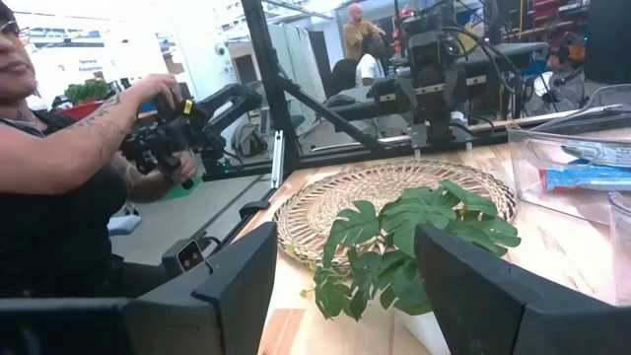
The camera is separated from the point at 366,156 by 79.3 cm.
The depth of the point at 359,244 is 26.9 cm.
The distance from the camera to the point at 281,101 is 78.5 cm.
